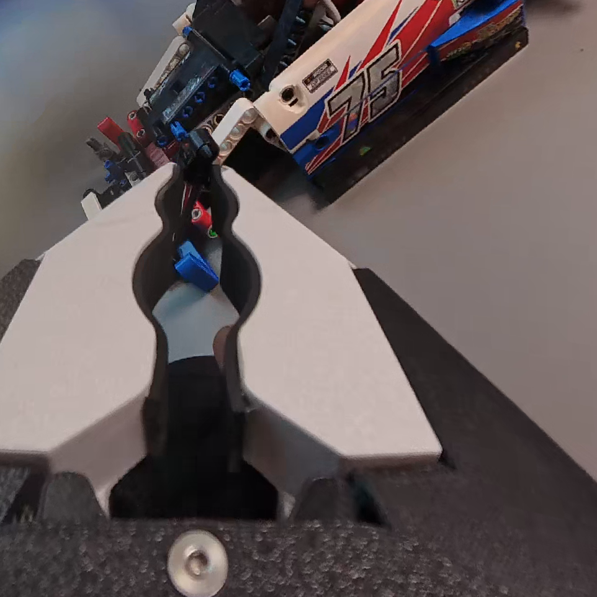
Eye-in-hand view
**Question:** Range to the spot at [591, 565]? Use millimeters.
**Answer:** about 66 mm

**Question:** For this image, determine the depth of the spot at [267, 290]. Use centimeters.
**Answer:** about 9.1 cm

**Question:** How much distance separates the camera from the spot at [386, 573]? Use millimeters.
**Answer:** about 57 mm

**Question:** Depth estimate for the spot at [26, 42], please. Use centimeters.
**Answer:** about 36.1 cm

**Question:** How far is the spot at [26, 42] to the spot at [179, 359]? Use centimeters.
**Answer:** about 33.7 cm

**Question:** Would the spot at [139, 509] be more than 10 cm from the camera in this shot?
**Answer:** yes

